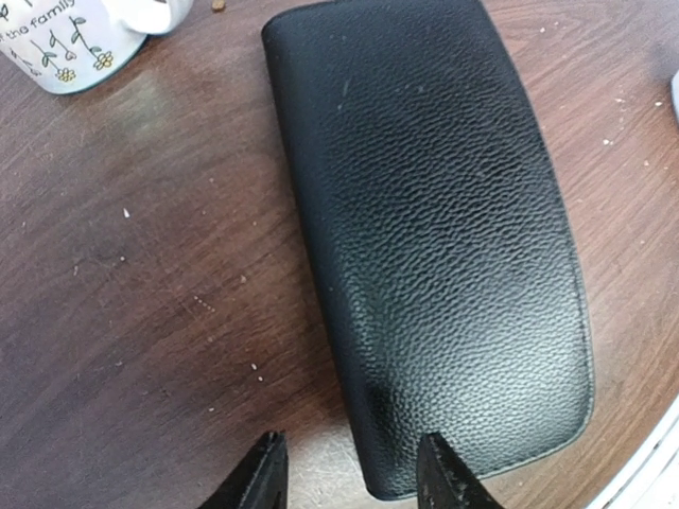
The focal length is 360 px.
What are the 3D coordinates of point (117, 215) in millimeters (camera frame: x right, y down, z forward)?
(-111, -24, 145)

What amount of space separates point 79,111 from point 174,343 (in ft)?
0.463

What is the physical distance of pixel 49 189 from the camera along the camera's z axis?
14.2 cm

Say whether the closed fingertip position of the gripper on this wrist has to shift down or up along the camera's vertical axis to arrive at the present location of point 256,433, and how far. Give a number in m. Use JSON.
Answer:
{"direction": "down", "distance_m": 0.021}

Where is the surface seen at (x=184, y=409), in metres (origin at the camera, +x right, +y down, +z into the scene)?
(-0.074, 0.065, 0.139)

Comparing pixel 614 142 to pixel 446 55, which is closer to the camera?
pixel 446 55

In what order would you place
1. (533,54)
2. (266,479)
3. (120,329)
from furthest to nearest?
1. (533,54)
2. (120,329)
3. (266,479)

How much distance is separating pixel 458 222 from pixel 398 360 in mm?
53

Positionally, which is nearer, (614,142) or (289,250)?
(289,250)

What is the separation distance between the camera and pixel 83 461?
0.129m

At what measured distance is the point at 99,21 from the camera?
11.2cm

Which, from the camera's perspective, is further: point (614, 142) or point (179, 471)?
point (614, 142)

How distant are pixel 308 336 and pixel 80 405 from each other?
0.123 meters

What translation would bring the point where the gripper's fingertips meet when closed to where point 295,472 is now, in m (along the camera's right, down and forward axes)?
(-0.025, 0.041, 0.049)

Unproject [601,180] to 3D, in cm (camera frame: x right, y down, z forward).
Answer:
(15.5, -5.2, 17.7)

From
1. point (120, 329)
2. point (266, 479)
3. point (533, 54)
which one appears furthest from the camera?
point (533, 54)

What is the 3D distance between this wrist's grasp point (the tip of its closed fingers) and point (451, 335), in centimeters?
5.2

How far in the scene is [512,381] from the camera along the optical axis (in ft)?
0.386

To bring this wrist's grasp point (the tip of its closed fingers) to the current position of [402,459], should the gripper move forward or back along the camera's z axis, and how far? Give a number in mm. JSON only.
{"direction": "forward", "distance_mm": 25}

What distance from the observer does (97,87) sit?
0.493ft

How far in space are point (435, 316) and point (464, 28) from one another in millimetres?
126

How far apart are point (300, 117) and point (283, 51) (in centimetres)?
3.7

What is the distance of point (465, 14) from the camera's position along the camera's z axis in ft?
0.430

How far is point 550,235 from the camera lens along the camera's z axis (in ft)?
0.399

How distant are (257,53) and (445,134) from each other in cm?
11.1

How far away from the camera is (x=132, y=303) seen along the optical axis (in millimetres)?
142

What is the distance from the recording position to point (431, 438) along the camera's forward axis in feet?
0.278
